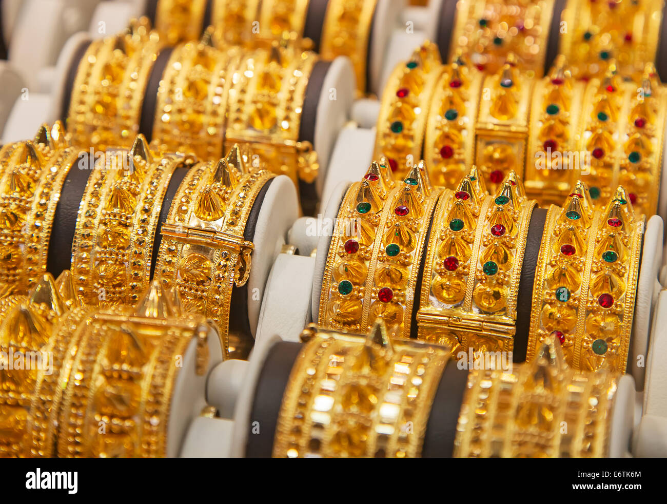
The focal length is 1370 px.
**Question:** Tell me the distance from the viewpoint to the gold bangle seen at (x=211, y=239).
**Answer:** about 0.426 meters

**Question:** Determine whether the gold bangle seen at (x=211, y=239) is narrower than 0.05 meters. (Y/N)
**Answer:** Y

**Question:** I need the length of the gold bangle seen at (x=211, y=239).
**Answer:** about 0.066 meters

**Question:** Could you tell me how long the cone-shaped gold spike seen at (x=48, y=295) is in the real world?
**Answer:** about 0.012 meters

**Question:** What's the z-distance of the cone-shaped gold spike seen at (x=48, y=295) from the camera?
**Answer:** about 0.394 meters

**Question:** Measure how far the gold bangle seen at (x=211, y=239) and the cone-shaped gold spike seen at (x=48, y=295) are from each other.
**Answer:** about 0.057 meters

